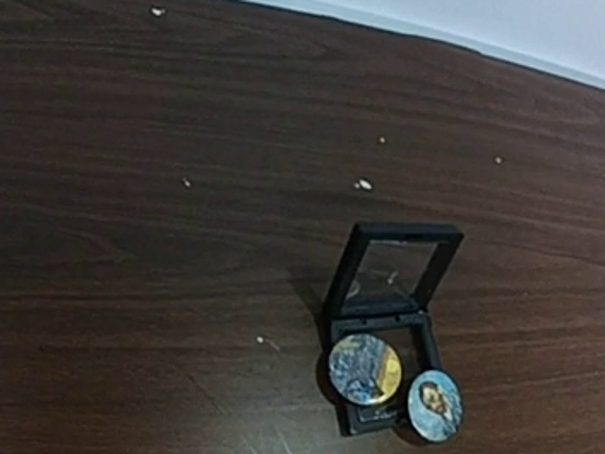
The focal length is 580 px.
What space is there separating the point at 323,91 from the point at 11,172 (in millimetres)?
240

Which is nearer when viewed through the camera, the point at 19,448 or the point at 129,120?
the point at 19,448

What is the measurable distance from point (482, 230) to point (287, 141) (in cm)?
16.3

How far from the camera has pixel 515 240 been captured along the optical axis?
43.4cm

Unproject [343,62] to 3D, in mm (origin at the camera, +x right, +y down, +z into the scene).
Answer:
(33, -137, 466)

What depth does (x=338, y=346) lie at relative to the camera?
33.1 cm

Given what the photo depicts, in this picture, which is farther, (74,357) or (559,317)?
(559,317)

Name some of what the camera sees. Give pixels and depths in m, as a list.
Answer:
- tiny round silvery-blue brooch [434, 403]: 0.328 m
- small black hinged box [388, 274]: 0.341 m

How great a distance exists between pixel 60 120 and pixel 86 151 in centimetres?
3.0

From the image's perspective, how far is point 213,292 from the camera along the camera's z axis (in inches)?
13.35

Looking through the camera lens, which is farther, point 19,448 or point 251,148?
point 251,148

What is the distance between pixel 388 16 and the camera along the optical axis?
52.3 centimetres

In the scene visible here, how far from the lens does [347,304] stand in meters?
0.343

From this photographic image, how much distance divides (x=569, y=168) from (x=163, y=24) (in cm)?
38.5

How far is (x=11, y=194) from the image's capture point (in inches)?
12.77

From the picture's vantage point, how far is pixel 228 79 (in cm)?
41.9

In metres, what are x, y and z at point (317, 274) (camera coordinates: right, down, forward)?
(0.010, 0.030, 0.367)

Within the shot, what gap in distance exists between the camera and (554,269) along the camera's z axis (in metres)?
0.433
